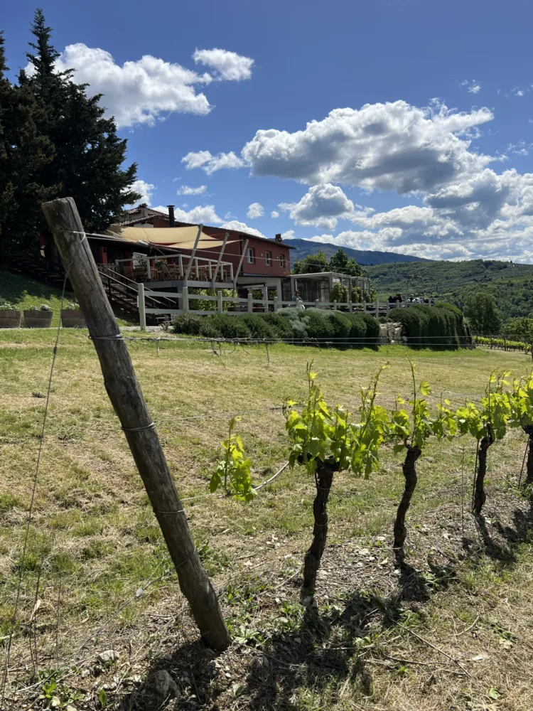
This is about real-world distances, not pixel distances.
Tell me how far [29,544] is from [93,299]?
2.45 m

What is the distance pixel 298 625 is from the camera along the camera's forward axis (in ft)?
10.2

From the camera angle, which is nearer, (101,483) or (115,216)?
(101,483)

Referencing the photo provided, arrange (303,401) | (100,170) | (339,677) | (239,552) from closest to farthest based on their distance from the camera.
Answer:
(339,677) < (239,552) < (303,401) < (100,170)

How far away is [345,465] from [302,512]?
1.81 metres

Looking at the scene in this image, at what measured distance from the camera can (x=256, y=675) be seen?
2.73 meters

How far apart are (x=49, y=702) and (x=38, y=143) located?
72.7ft

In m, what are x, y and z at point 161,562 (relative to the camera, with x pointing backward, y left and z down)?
(-3.74, 0.83, 1.65)

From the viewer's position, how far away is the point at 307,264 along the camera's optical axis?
6078 cm

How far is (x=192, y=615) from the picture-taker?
9.62 ft

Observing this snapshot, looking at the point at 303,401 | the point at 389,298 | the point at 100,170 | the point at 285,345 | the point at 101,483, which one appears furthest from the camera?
the point at 389,298

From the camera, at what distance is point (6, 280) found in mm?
20328

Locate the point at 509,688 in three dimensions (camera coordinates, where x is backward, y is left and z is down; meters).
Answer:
(-2.67, -1.38, 1.89)

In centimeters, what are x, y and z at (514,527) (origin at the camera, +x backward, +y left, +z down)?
(-469, -247, 172)

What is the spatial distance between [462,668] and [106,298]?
299 centimetres

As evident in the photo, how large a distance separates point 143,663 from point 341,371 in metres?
10.3

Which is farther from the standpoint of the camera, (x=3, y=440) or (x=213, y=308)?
(x=213, y=308)

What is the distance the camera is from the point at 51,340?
37.4 ft

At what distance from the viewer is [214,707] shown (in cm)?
251

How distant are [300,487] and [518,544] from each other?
87.8 inches

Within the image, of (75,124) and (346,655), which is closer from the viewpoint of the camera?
(346,655)

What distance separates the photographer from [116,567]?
12.1ft

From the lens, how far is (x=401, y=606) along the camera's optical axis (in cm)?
337
